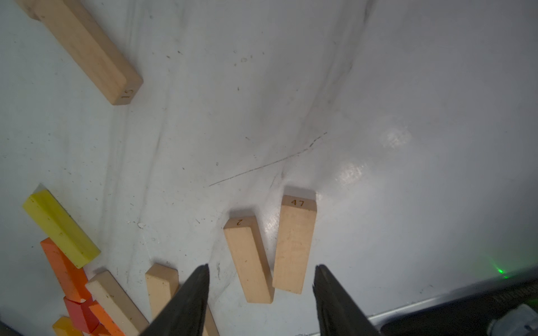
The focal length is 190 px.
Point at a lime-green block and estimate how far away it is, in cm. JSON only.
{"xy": [42, 205], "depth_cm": 19.9}
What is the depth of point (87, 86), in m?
0.15
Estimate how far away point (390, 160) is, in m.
0.12
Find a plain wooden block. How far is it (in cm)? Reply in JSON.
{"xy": [105, 289], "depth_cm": 22.2}
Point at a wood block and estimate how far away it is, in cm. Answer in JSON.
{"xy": [241, 230], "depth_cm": 14.5}
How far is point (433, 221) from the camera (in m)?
0.12
